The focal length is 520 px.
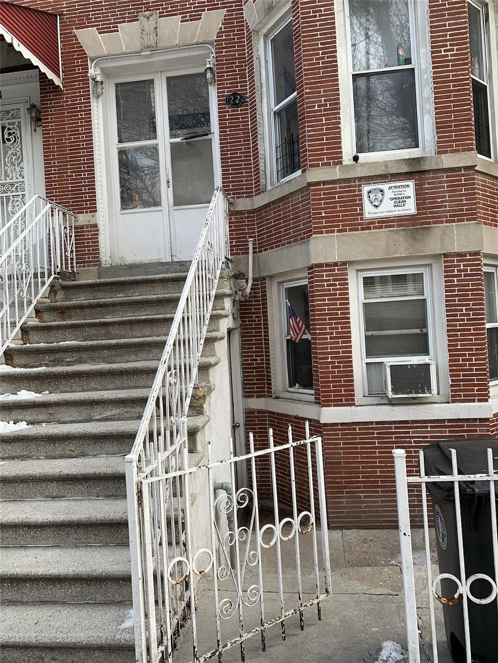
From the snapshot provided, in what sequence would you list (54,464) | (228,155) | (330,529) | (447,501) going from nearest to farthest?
(447,501), (54,464), (330,529), (228,155)

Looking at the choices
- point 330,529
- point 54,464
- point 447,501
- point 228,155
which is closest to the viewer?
point 447,501

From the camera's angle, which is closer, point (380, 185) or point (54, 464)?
point (54, 464)

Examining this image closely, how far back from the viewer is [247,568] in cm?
455

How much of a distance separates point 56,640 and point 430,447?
2.66 metres

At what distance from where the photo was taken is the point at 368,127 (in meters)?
6.06

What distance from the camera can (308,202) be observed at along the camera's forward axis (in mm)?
6016

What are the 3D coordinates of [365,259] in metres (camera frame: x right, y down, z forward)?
(1.31, -0.81, 5.84)

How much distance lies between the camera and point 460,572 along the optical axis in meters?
2.88

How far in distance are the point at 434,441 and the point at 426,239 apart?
2204 millimetres

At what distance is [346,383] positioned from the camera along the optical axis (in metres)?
5.89

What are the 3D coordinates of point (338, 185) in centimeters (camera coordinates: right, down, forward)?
(101, -166, 593)

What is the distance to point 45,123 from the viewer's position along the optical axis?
777cm

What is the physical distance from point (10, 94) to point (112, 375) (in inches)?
218

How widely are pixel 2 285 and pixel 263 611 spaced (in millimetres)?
4990

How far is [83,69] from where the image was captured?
7.65 meters

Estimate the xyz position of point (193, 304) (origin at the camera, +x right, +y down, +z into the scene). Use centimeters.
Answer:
(-50, -24, 474)

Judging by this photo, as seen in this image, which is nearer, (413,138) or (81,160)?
(413,138)

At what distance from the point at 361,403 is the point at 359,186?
246 cm

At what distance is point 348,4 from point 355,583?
6.16 meters

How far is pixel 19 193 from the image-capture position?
814 cm

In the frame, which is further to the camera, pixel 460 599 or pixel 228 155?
pixel 228 155
